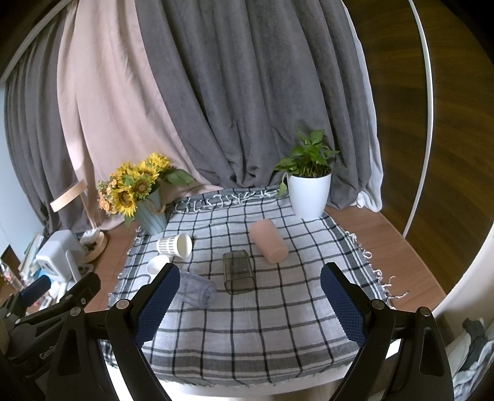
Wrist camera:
Prompt: If the arm slides the pink cup @ (263,231) to the left in the image, does that move it toward or away from the small white cup @ (156,263)?
Response: toward

Prompt: Which way would a fan aimed from the pink cup @ (263,231) at the small white cup @ (156,263) push the air, left or right as seen by the camera?
Response: left

